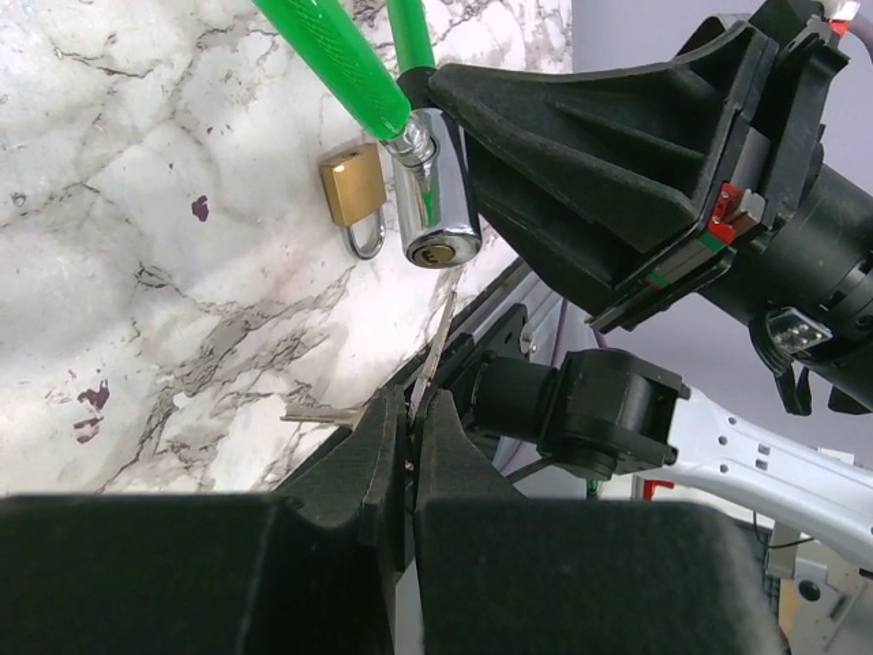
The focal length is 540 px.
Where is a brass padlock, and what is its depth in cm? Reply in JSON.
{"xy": [352, 178], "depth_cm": 26.3}
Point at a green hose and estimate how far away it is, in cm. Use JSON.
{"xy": [319, 30], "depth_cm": 10.2}
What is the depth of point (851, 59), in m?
0.455
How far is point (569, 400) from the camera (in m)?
0.370
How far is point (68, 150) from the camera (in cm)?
16.5
